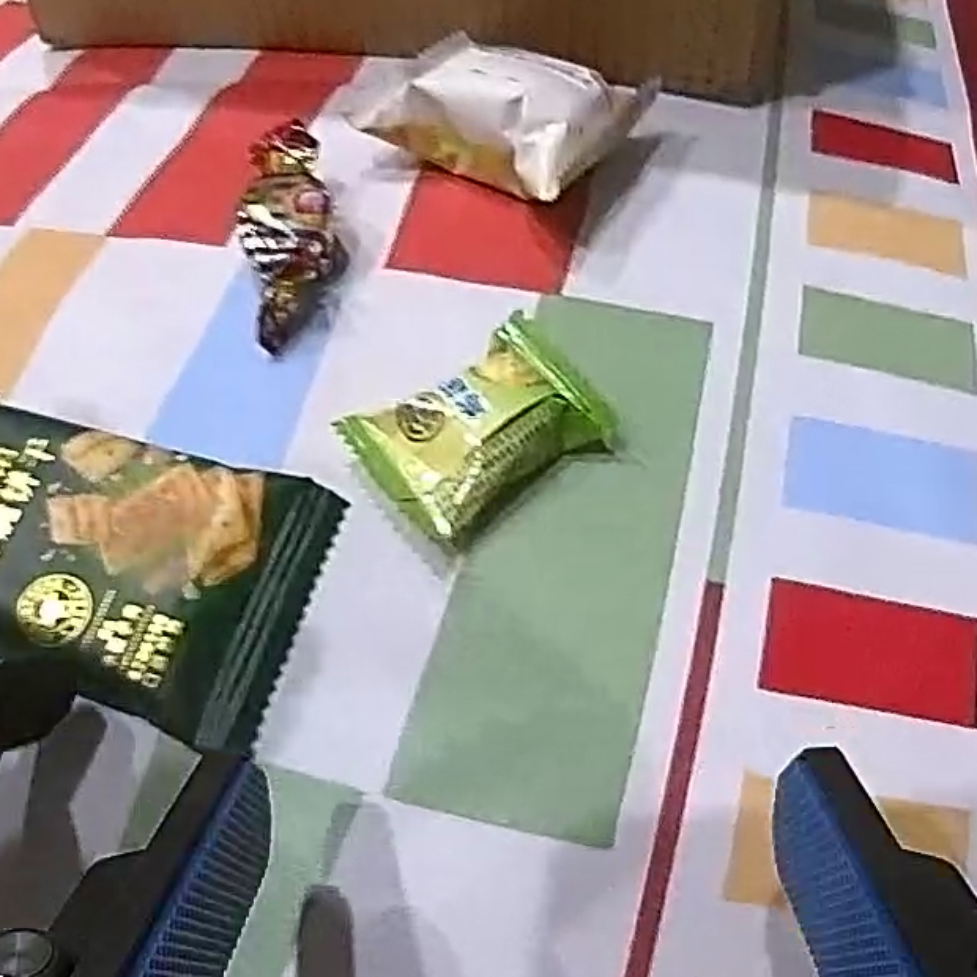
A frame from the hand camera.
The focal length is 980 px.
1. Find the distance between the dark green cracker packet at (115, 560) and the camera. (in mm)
162 millimetres.
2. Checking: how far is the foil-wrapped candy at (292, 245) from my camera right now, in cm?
19.7 centimetres.
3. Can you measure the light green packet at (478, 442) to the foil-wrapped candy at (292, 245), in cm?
6.6 centimetres.
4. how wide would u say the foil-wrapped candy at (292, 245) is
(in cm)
2.2 centimetres.
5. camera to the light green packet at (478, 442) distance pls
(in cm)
17.1 centimetres.
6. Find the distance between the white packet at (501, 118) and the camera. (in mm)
206 millimetres.
